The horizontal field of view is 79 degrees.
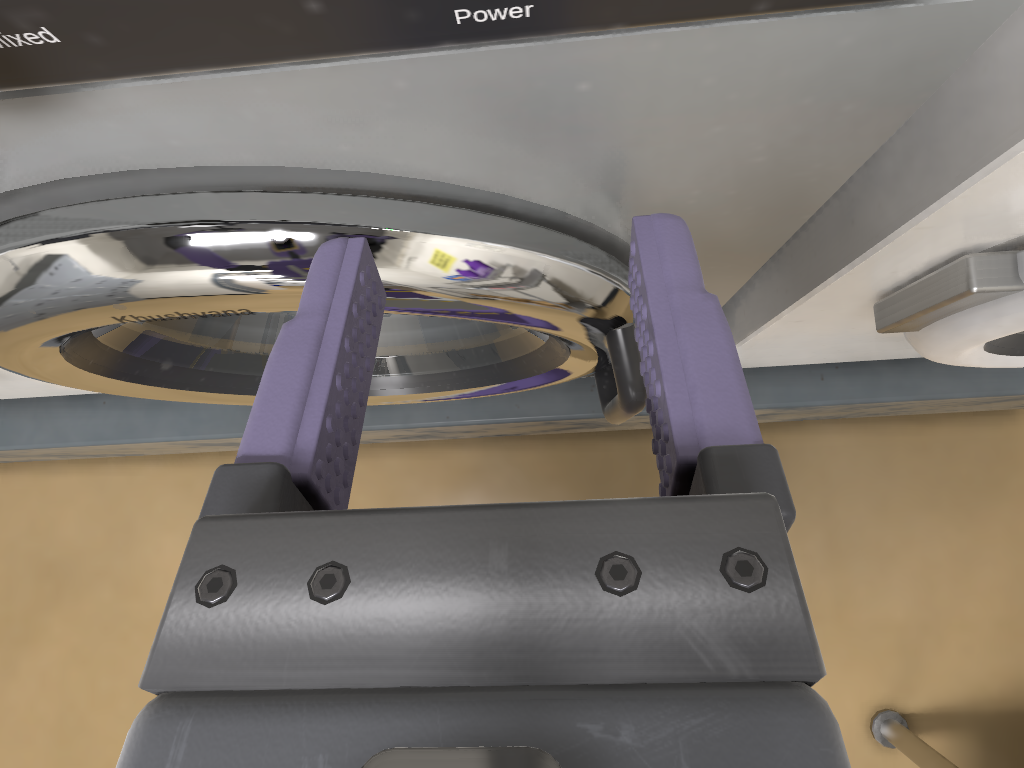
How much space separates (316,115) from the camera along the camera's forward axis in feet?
0.695

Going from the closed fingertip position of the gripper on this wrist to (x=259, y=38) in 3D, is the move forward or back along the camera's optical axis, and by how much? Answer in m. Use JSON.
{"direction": "forward", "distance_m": 0.041}

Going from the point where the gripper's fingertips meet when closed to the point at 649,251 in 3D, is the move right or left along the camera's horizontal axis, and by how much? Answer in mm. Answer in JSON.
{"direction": "right", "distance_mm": 27}

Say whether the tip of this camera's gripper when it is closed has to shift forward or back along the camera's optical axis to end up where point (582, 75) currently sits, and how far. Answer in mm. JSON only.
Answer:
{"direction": "forward", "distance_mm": 70}

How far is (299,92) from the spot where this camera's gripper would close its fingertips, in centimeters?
11.8

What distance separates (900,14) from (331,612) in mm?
215

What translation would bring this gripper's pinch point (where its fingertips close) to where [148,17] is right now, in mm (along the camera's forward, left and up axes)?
(31, 91, 68)

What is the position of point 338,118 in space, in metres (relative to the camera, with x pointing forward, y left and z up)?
(0.214, 0.060, 0.092)

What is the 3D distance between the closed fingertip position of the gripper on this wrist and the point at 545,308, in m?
0.188

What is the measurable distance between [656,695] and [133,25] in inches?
7.70

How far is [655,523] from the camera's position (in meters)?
0.069

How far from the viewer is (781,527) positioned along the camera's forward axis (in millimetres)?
67

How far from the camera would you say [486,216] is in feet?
0.924

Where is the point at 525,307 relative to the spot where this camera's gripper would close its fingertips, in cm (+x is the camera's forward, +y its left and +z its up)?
(18.0, -0.9, 1.2)

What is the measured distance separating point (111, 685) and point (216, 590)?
1503 millimetres

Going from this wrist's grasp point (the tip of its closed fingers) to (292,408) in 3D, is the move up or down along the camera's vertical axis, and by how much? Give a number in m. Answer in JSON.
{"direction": "down", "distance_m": 0.030}

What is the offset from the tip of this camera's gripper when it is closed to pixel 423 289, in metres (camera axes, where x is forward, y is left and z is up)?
(0.147, 0.037, 0.016)

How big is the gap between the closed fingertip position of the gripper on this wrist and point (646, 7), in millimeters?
90

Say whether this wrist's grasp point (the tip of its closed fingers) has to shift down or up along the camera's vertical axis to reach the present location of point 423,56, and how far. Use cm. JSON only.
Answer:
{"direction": "up", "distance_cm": 7.2}

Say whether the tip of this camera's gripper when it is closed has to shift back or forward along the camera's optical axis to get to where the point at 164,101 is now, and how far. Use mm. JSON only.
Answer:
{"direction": "forward", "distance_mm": 72}
